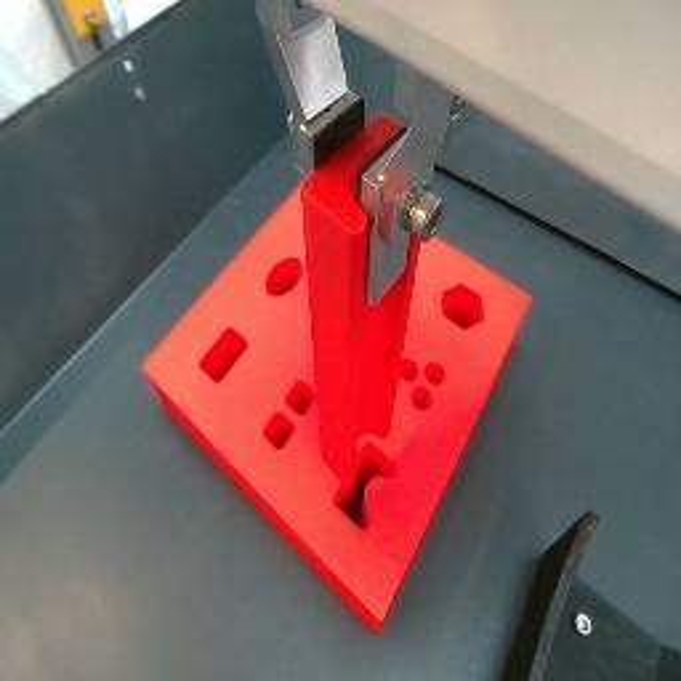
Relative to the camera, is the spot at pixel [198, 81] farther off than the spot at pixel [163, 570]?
Yes.
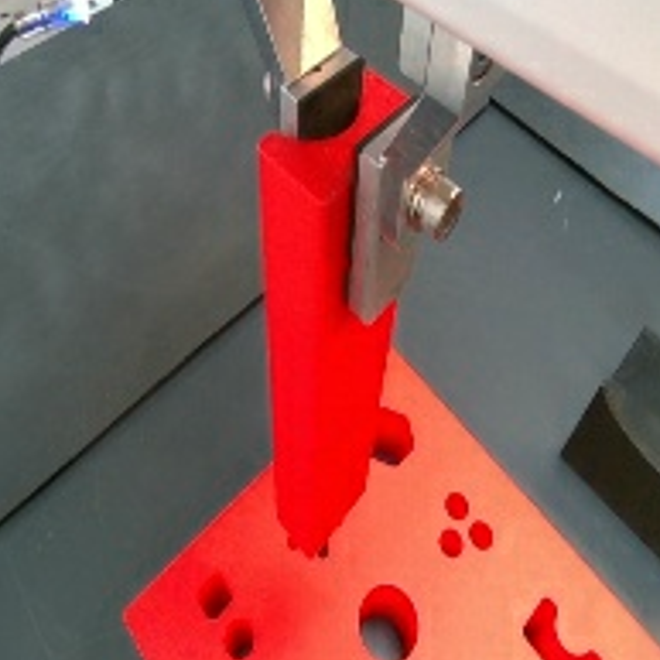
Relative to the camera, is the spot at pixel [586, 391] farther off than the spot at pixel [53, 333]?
Yes.
